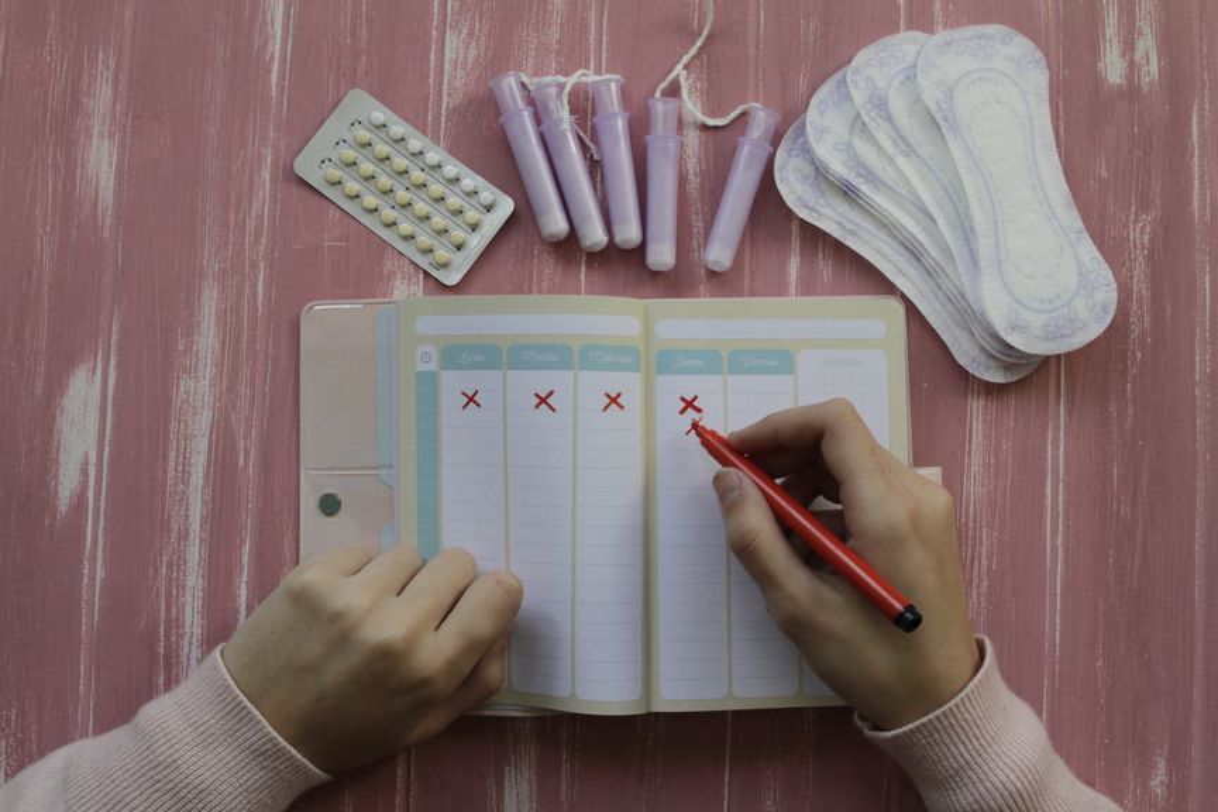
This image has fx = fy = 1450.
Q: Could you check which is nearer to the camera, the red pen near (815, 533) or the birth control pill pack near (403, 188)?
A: I'd say the red pen.
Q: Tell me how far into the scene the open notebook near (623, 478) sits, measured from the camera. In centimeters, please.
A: 65.5 centimeters, roughly.
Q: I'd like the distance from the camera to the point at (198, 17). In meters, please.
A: The point at (198, 17) sits about 0.709 meters away.
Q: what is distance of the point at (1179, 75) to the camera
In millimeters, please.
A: The depth is 707 millimeters.
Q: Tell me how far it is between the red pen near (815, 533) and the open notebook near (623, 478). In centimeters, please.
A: 9.9 centimeters
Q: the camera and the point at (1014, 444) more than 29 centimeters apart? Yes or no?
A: yes
